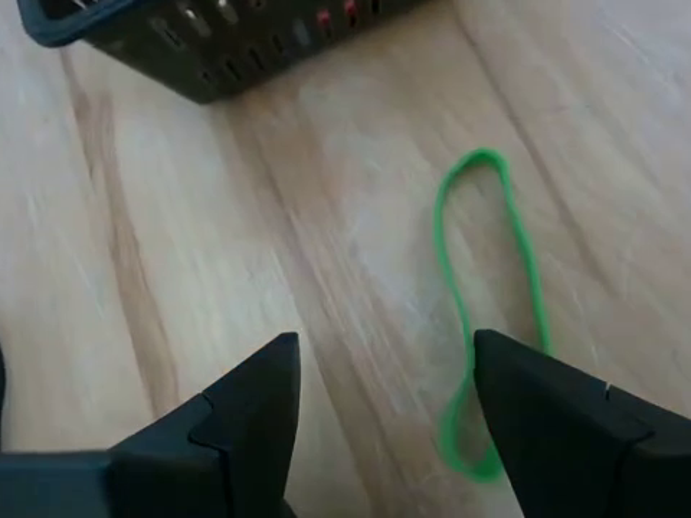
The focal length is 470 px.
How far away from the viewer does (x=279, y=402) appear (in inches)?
3.24

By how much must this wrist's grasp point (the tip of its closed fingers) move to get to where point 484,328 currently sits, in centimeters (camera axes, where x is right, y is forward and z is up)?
(2.4, 0.2, 0.4)

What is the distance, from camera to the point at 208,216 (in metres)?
0.133

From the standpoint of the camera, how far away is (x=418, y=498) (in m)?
0.105

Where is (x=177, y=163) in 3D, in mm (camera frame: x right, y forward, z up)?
(-50, 140, 29)

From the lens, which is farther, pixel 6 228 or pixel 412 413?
pixel 6 228

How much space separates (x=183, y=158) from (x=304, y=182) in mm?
39

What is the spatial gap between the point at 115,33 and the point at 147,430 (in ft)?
0.254

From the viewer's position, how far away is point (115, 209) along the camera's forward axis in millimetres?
140

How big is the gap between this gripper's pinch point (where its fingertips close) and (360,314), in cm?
1.2

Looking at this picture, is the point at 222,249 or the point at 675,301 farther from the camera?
the point at 222,249

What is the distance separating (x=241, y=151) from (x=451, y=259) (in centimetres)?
6.8

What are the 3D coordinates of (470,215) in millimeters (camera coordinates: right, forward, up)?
(32, 119, 11)

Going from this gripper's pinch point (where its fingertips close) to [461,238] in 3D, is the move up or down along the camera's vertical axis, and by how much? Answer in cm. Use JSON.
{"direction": "up", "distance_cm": 2.6}

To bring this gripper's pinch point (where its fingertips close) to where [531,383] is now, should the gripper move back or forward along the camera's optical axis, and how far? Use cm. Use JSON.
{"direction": "back", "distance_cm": 3.0}

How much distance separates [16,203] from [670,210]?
0.611 ft

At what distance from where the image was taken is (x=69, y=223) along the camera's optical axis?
142 mm

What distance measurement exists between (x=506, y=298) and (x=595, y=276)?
0.069 feet

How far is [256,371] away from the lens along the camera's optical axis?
0.082 m

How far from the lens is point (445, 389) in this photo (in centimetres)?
10.9

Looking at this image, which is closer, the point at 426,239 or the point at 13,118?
the point at 426,239

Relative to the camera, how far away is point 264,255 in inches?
4.99

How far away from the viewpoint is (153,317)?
5.06 inches

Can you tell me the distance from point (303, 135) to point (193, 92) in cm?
3.2

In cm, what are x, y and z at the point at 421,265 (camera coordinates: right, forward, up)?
(1.9, 11.8, -0.2)

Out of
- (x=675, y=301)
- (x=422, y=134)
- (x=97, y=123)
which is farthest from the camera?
(x=97, y=123)

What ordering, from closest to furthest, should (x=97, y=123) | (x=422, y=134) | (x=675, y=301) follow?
(x=675, y=301)
(x=422, y=134)
(x=97, y=123)
